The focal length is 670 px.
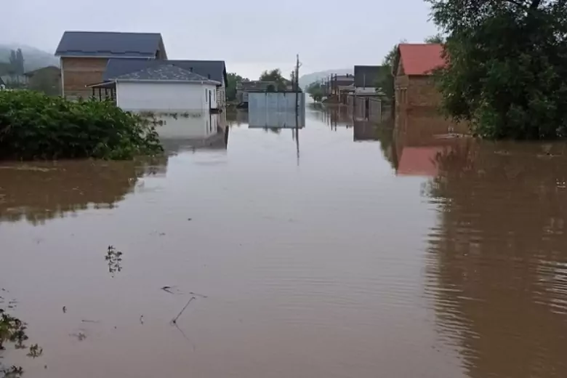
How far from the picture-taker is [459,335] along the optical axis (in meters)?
5.05

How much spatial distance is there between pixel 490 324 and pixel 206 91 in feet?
136

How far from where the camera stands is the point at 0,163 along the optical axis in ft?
49.2

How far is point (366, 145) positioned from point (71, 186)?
11.8 metres

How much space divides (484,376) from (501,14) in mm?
19725

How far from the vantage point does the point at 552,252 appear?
7.47 metres

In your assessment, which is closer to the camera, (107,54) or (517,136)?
(517,136)

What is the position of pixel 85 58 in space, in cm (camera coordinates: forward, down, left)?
(6081, -1193, 1811)

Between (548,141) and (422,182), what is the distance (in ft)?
35.4

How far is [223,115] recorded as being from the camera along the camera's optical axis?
45.2 metres

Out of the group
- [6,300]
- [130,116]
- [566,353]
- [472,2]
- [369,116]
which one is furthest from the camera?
[369,116]

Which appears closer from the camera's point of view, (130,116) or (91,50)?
(130,116)

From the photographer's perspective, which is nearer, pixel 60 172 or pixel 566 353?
pixel 566 353

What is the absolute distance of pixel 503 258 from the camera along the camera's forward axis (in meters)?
7.21

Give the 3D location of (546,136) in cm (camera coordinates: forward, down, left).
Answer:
(2211, -175, -873)

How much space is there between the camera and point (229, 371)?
4.47m

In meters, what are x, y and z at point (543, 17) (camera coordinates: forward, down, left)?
(21.70, -5.58, -8.48)

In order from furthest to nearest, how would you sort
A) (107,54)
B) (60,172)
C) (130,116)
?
(107,54)
(130,116)
(60,172)

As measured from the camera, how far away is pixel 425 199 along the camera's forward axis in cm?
1078

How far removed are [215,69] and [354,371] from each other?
169 ft

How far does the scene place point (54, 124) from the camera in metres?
15.4

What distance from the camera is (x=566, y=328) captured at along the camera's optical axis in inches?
205

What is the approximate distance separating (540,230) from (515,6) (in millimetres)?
16072
